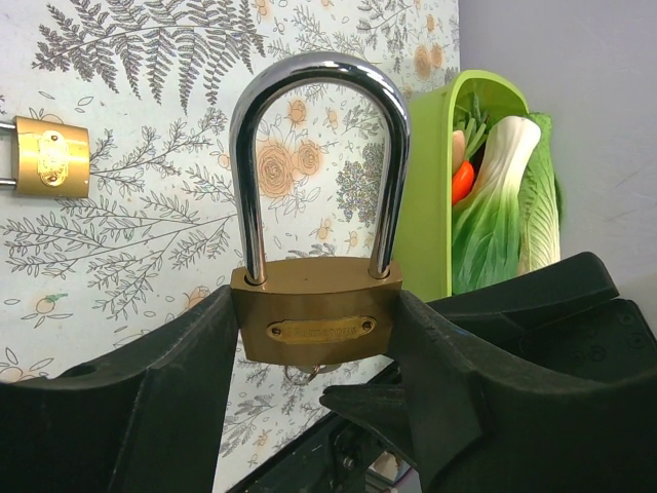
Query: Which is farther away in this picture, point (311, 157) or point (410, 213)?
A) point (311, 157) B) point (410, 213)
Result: B
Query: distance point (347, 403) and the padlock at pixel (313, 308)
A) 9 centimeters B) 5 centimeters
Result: B
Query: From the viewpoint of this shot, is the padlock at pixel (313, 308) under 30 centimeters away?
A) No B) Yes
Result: B
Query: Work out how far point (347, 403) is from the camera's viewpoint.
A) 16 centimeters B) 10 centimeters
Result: A
